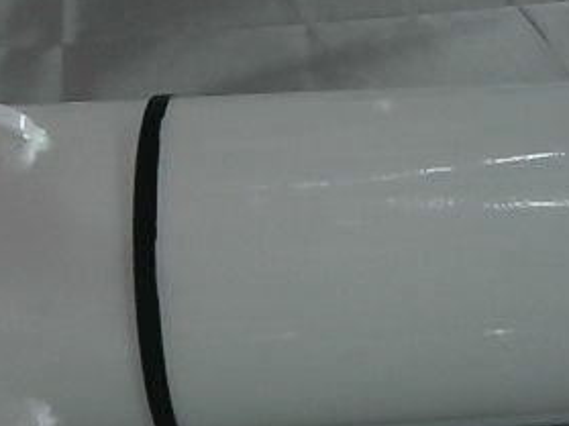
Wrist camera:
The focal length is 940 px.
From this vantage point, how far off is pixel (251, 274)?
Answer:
Estimated at 29.7 cm.
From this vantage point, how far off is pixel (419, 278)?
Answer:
It's roughly 30.4 cm from the lens.
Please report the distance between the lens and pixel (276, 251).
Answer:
29.9 cm.
